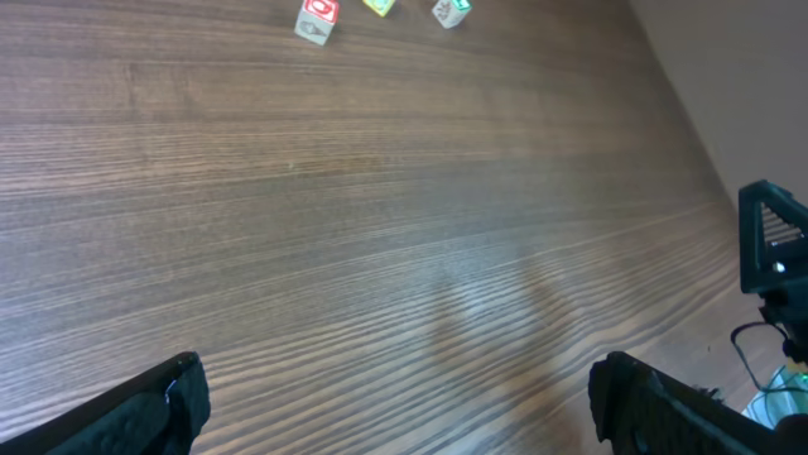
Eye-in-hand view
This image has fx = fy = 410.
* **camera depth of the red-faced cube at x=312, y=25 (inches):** 14.9
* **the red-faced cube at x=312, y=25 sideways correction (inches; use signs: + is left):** 3.4
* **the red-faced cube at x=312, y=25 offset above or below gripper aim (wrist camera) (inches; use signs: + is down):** -2.9
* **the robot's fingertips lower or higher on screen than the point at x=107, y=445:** higher
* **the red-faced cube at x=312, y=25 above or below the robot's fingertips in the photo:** above
